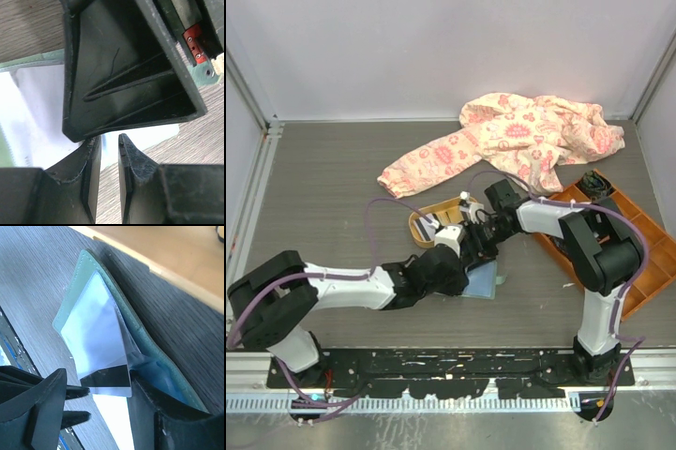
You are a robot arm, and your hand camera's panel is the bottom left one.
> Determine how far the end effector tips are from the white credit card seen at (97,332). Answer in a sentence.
The white credit card seen at (97,332) sits 2.9 cm from the gripper's fingertips.
